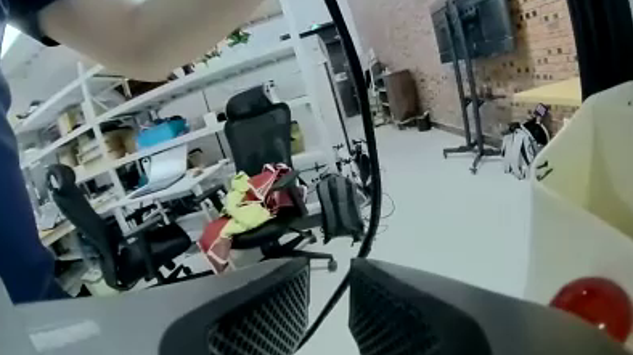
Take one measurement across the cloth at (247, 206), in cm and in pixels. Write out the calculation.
Actual span ≈ 65.3 cm
Opposite edges: (201, 250), (288, 168)
Span in the image = √((288 - 201)² + (250 - 168)²) = 120 px
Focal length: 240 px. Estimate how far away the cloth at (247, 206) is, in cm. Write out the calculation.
Distance = focal length × actual span / span in the image = 240 × 65.3 / 120 = 130.6 cm
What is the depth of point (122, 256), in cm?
114.1
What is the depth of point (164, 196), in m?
1.26
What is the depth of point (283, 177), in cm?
120.3
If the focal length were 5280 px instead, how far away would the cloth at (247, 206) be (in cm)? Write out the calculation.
Distance = focal length × actual span / span in the image = 5280 × 65.3 / 120 = 2873.2 cm
